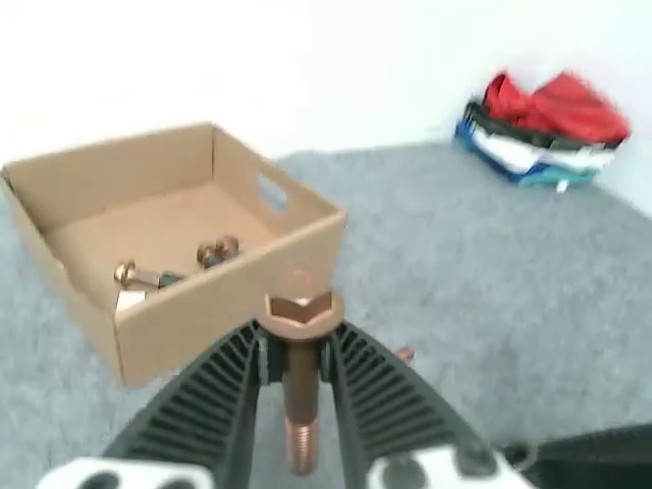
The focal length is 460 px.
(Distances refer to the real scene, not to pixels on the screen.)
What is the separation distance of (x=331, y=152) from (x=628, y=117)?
1.334 ft

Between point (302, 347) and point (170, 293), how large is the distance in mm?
174

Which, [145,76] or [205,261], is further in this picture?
[145,76]

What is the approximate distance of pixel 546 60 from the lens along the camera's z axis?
703 millimetres

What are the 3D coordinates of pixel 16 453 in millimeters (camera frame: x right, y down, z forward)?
(-167, 113, 247)

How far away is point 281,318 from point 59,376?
0.243 meters

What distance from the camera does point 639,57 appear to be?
0.595 metres

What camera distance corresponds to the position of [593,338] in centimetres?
40.8

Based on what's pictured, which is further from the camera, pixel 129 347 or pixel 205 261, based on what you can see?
pixel 205 261

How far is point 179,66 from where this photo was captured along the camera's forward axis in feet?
1.465

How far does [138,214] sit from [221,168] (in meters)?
0.095

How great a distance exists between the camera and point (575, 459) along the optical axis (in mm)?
174

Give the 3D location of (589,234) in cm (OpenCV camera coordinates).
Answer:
(31.6, -1.2, 55.1)

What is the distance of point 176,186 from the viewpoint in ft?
1.506

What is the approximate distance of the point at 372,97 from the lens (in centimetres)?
58.5

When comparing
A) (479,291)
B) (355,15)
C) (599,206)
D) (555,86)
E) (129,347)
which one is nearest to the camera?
(129,347)

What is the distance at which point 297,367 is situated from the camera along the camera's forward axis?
121 mm

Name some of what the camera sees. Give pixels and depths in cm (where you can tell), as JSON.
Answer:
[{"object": "copper bolt", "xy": [296, 409]}, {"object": "box", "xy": [61, 173], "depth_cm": 37.2}]
